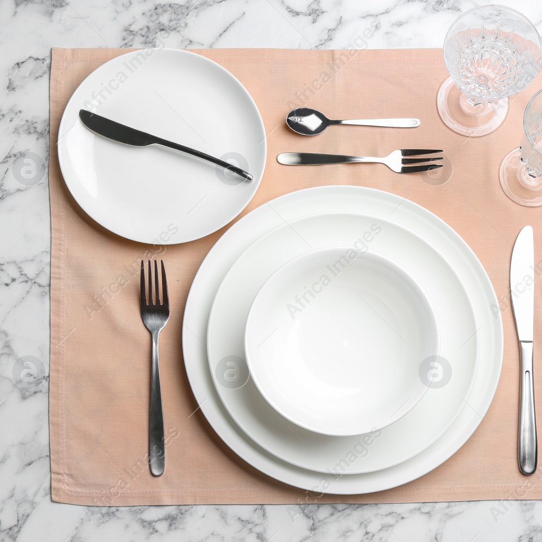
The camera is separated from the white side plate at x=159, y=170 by 59.6 cm.
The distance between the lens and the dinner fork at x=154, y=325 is 58.9 cm.
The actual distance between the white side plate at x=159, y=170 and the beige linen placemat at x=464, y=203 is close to 29.3 cm.
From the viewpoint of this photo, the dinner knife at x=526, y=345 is 59.1 cm away.
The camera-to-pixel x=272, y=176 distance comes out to 61.1 cm.
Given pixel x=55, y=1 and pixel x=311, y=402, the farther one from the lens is pixel x=55, y=1.
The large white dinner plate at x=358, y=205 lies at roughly 57.9 cm from the camera.
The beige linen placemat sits 61.4 cm from the camera.
